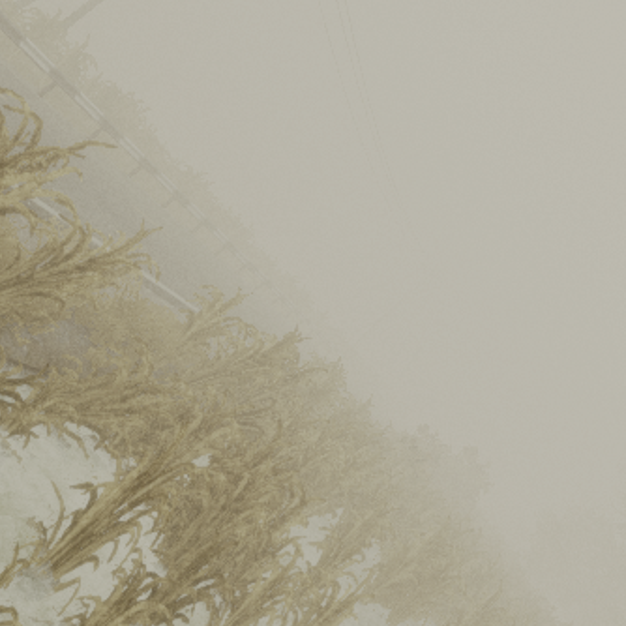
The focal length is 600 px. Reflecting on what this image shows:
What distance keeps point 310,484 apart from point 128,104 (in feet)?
50.5

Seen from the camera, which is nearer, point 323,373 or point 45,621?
point 45,621

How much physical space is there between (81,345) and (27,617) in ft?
10.8

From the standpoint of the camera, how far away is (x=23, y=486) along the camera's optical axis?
6.02m

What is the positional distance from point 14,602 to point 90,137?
15920mm

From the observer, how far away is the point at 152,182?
22719mm

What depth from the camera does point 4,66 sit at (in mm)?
14862

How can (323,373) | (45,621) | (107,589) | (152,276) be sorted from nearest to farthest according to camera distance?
(45,621), (107,589), (152,276), (323,373)

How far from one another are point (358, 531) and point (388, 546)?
4.41 m

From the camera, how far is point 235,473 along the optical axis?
19.8 feet

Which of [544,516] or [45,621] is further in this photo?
[544,516]

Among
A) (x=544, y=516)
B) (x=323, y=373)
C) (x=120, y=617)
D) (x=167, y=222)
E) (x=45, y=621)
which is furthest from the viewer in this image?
(x=544, y=516)

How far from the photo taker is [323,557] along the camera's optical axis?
7.82 metres

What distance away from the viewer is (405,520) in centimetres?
1427

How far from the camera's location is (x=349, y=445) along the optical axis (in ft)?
36.6

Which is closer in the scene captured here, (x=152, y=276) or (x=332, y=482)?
(x=332, y=482)

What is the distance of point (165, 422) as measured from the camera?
20.7ft

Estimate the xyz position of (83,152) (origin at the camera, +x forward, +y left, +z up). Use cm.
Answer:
(1497, 542, 386)

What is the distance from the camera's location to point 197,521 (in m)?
5.89

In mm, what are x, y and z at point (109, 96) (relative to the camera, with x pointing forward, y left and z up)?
(19628, 6316, 6864)
